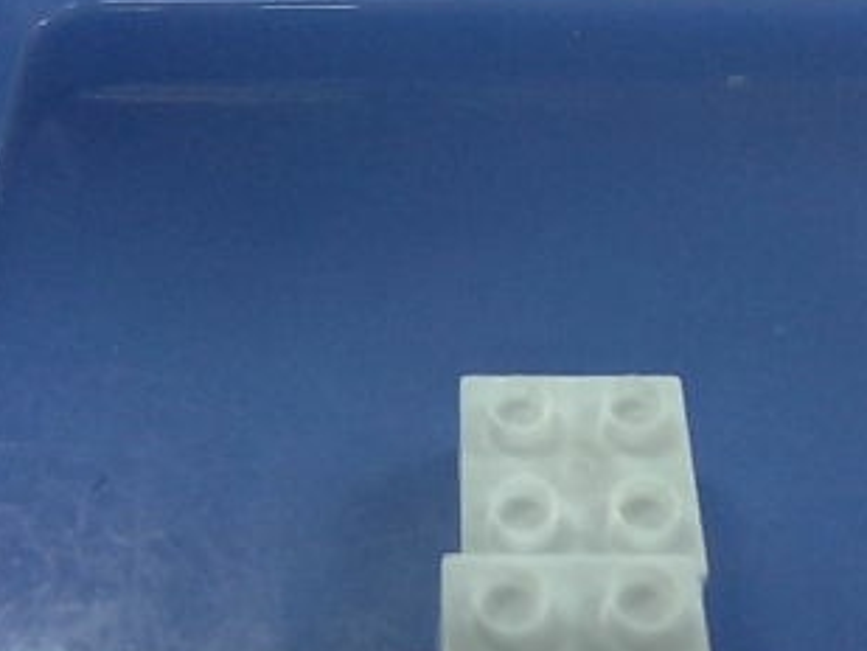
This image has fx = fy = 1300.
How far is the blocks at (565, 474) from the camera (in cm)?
17.9
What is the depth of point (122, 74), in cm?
25.8
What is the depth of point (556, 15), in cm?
27.3
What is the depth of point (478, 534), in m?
0.173
